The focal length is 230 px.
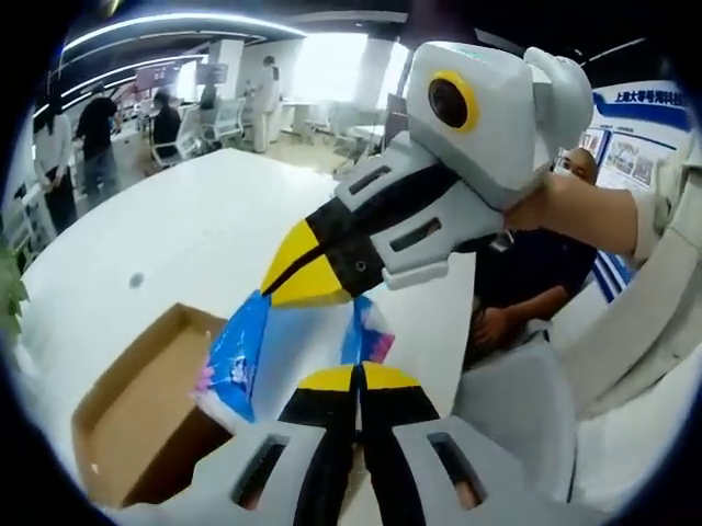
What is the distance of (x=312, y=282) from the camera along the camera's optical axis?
11.0 centimetres

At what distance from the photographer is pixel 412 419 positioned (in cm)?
6.1

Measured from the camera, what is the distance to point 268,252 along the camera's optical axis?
1.470 ft

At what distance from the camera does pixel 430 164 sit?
116 millimetres

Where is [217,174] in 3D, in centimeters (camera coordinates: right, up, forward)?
(-50.7, 30.8, 67.6)

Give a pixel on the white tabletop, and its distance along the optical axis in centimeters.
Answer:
(165,236), 40.5 centimeters

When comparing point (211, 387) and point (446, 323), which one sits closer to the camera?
point (211, 387)

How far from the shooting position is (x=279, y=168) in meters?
0.794

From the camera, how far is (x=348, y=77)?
12.037 feet

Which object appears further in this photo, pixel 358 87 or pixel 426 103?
pixel 358 87

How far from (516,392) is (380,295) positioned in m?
0.293

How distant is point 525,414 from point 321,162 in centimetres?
344.5

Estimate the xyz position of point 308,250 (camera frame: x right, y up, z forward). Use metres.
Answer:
(-0.026, 0.005, 0.116)

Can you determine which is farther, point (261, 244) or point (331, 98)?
point (331, 98)

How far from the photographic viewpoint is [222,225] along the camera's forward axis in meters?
0.480

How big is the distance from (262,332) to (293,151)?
3844mm

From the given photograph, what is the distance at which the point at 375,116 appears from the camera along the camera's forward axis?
12.672ft

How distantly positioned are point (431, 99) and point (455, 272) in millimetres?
509
